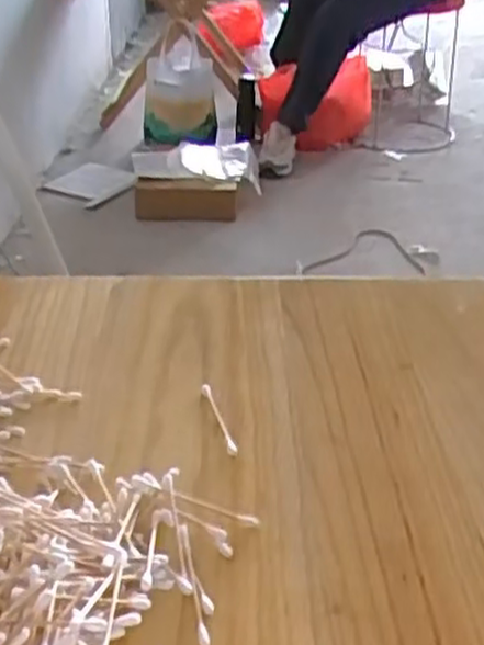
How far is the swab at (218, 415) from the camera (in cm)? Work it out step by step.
Edges: (203, 384), (235, 456)
Real size ~ 5.0 cm
Size in the image = sqrt((235 - 203)**2 + (456 - 384)**2) = 79 px
Focal length ~ 840 px
Depth = focal length * real size / size in the image = 840 * 5.0 / 79 = 53.2 cm
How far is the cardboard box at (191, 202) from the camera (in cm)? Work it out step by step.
Edges: (134, 199), (236, 200)
Real size ~ 23.8 cm
Size in the image = sqrt((236 - 134)**2 + (200 - 199)**2) = 102 px
Depth = focal length * real size / size in the image = 840 * 23.8 / 102 = 196.0 cm
